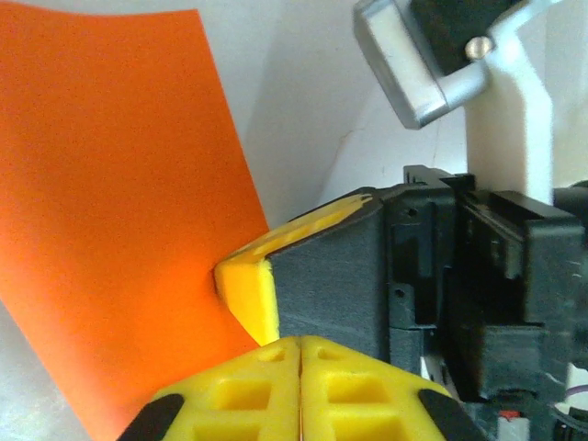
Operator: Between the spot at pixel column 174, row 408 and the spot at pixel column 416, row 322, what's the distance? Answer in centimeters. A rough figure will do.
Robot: 8 cm
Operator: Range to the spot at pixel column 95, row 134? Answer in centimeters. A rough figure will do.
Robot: 11 cm
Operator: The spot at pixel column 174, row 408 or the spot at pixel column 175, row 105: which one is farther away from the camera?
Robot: The spot at pixel column 175, row 105
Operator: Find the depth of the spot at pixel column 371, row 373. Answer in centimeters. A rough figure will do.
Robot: 7 cm
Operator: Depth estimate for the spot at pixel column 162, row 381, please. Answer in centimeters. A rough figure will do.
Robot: 13 cm
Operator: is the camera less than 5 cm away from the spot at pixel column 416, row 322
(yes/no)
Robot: No
